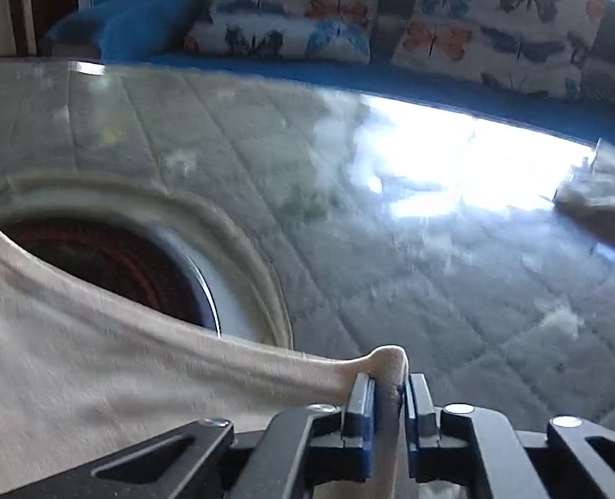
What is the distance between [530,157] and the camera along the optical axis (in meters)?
0.341

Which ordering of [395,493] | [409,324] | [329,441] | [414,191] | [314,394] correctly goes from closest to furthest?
[329,441] < [395,493] < [314,394] < [409,324] < [414,191]

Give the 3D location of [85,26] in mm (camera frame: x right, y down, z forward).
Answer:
(-652, -624, 1208)

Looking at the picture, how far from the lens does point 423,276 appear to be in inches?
9.35

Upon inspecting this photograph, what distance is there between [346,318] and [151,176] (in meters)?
0.167

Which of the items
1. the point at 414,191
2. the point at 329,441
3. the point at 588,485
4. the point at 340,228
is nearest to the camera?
the point at 588,485

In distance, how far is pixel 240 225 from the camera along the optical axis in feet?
0.879

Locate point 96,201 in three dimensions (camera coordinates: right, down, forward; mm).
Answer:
(-132, -30, 287)

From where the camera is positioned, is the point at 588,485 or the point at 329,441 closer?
the point at 588,485

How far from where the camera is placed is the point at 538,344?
20.2 centimetres

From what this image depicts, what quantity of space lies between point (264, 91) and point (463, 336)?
0.292m

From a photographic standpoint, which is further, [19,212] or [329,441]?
[19,212]

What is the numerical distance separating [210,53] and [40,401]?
4.868ft

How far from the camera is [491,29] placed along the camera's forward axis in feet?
4.496

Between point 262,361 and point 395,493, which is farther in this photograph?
point 262,361

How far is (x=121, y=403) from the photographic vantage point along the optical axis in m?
0.161

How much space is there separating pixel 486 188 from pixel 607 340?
0.133 metres

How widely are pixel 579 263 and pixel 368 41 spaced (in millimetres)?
1448

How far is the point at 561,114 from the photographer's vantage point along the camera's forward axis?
125.4 cm

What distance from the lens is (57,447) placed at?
15.4cm

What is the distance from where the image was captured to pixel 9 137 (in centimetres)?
35.9

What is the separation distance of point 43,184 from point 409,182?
0.803 ft

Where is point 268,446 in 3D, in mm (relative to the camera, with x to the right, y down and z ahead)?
(-8, 34, 81)
